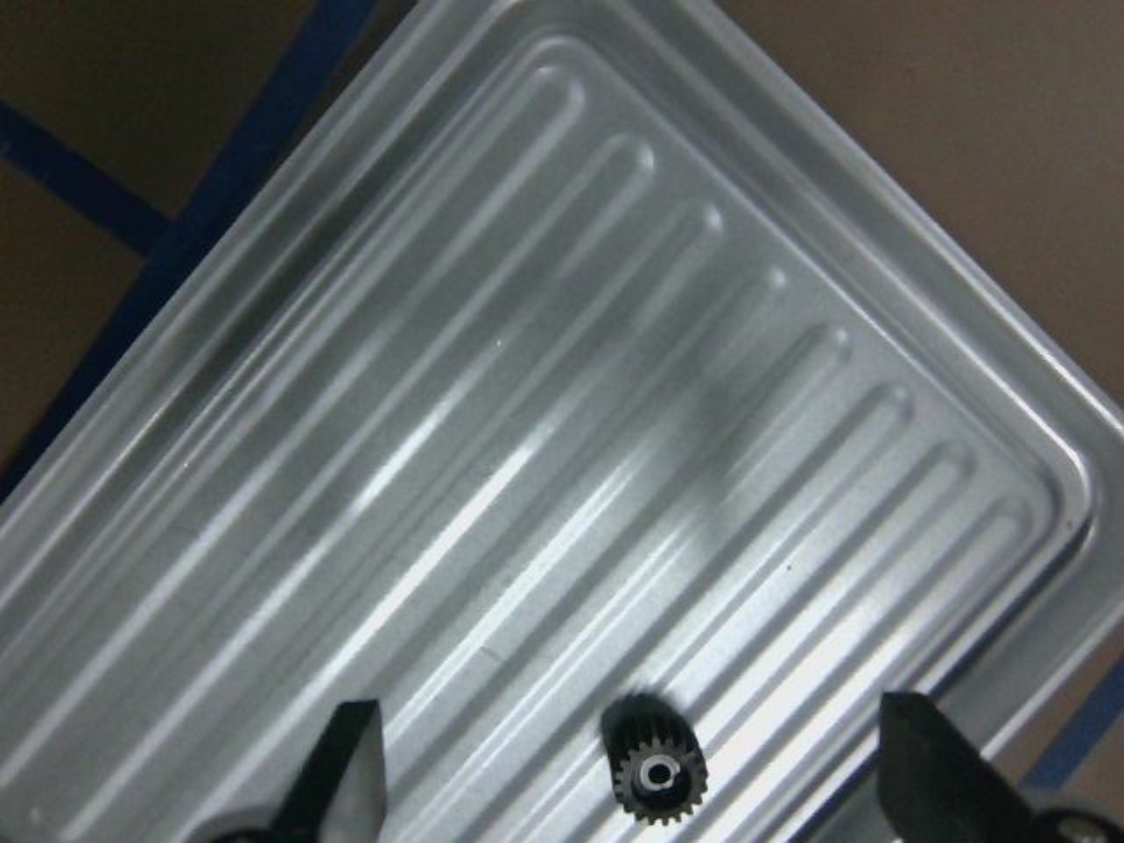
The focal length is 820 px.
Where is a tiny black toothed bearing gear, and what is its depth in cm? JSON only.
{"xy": [657, 763], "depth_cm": 18.5}
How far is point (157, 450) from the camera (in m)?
0.177
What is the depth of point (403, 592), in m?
0.186
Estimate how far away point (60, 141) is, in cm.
17.0
